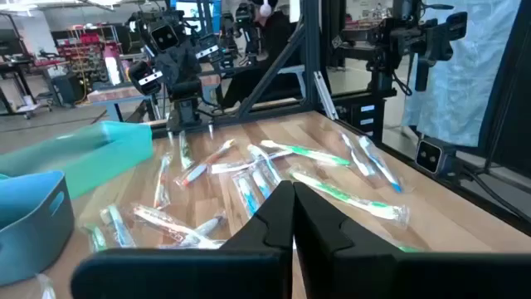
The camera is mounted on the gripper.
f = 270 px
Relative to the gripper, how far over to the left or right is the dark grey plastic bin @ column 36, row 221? left: 10.8 in
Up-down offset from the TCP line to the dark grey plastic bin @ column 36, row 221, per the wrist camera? down: 4.8 in
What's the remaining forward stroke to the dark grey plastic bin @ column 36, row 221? 6.3 in
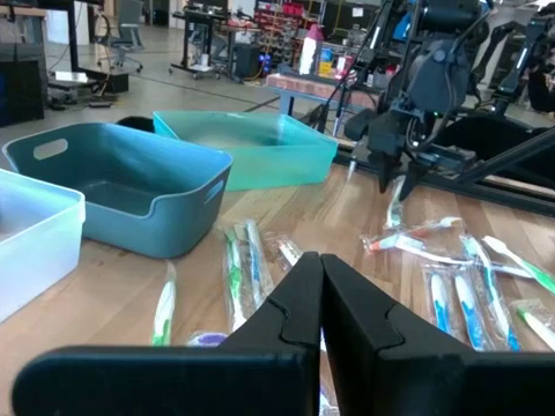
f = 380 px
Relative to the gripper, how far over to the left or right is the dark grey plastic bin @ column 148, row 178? left: 7.3 in
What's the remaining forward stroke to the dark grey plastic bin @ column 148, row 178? 14.5 in
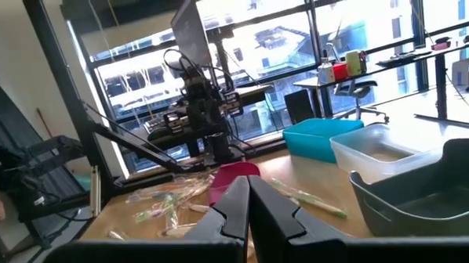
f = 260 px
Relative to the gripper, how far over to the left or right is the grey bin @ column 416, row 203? right: 10.6 in
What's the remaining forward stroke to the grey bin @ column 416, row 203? 8.9 in
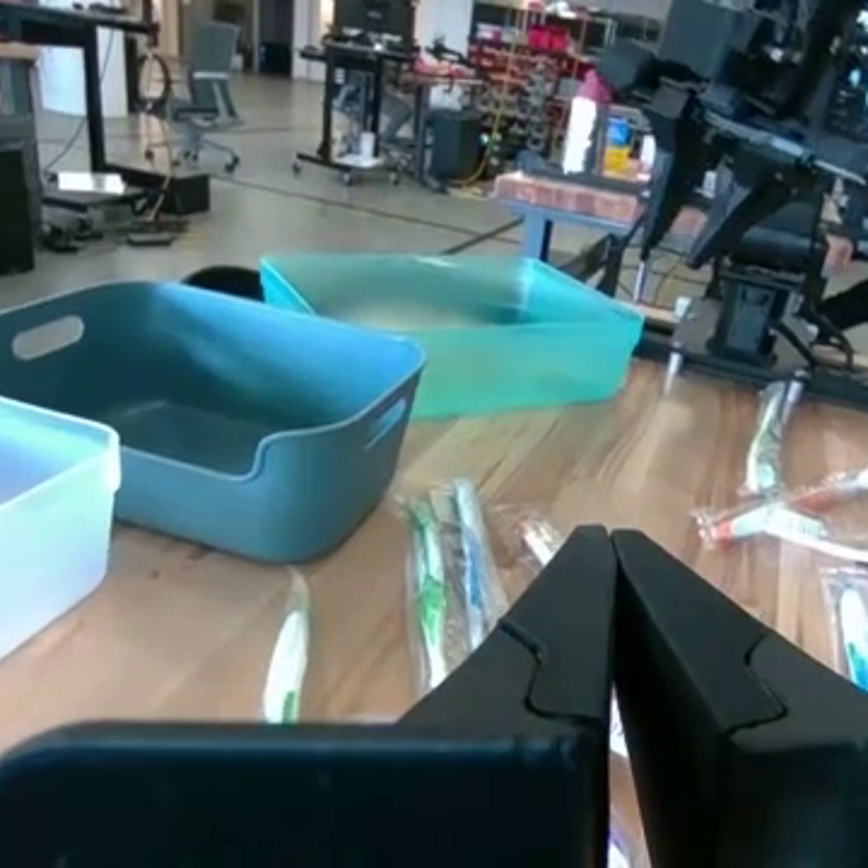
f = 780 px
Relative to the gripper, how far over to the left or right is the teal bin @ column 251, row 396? left: 7.3 in
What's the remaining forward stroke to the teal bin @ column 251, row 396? 14.4 in
